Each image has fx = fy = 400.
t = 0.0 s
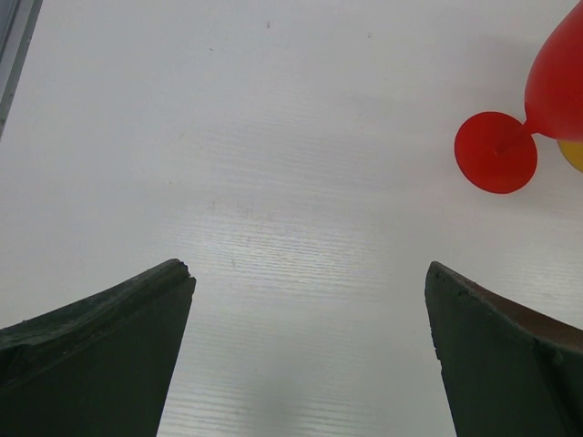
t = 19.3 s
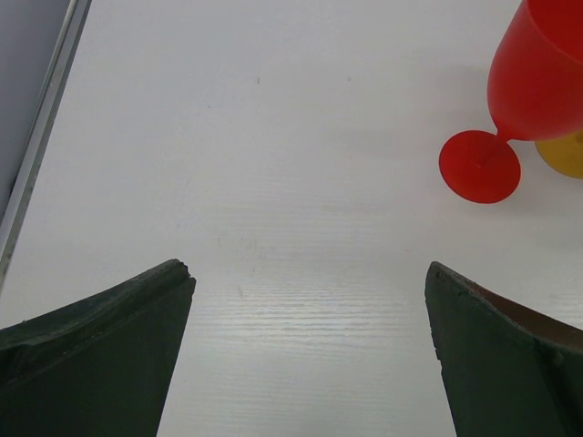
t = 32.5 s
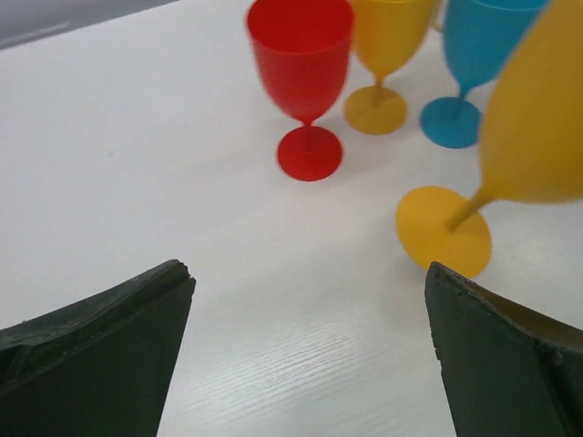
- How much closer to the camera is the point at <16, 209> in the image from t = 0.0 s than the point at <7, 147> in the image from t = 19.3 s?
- 99 millimetres
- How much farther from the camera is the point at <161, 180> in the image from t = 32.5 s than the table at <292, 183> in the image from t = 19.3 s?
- 88 millimetres
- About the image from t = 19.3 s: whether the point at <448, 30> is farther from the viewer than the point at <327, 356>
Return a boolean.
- True
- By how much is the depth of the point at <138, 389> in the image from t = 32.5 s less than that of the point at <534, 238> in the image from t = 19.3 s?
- 215 millimetres
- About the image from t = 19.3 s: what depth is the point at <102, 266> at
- 343 millimetres
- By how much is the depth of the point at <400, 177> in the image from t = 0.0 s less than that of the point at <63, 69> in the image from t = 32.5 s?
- 225 millimetres
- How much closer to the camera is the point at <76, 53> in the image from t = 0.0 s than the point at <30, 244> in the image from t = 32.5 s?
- 79 millimetres
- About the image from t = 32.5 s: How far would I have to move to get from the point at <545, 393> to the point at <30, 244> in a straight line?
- 480 millimetres
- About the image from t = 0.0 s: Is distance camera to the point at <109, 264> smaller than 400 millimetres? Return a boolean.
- True
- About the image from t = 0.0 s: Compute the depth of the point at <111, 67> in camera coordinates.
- 346 millimetres
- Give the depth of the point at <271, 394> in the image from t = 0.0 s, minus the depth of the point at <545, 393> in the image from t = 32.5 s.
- 225 millimetres
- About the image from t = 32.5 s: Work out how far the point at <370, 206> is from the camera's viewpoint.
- 403 millimetres
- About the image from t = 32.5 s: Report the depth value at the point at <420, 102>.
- 459 millimetres
